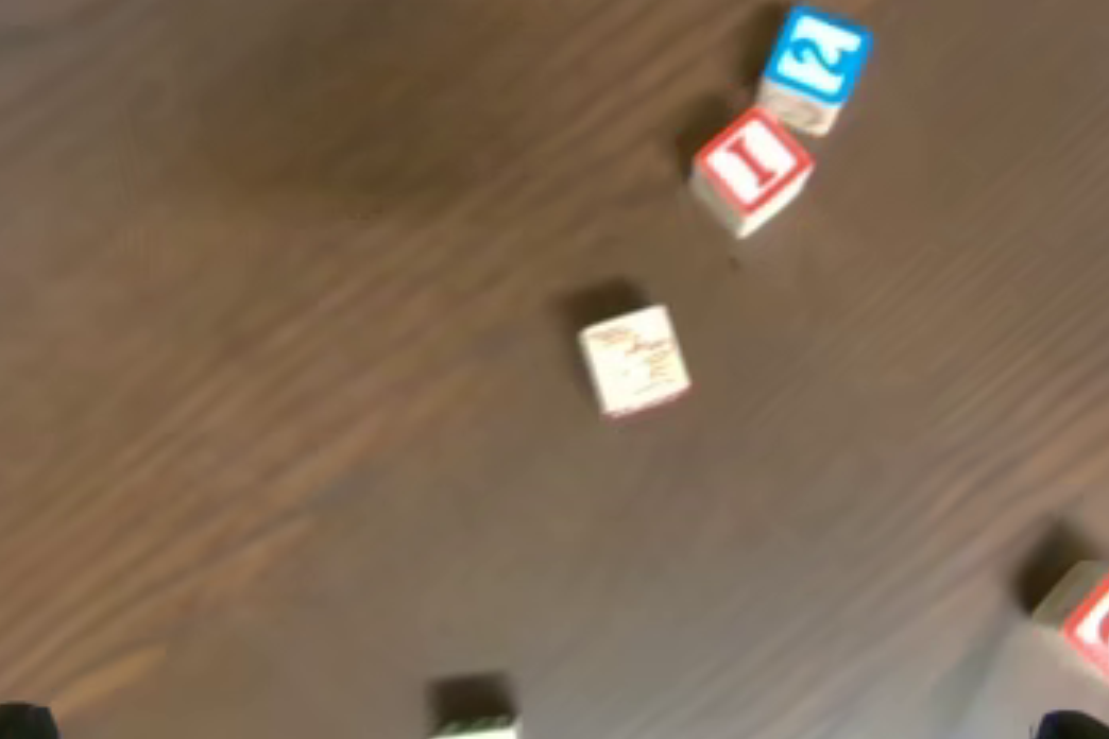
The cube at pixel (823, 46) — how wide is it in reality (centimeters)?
around 3.1 cm
